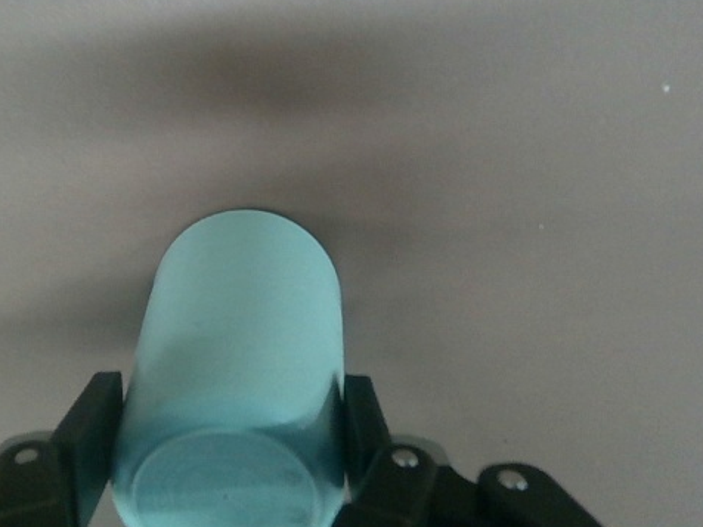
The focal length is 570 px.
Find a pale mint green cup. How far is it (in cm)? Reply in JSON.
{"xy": [229, 448], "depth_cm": 12.1}
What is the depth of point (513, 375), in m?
0.219
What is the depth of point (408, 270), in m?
0.204
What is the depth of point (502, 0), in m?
0.172
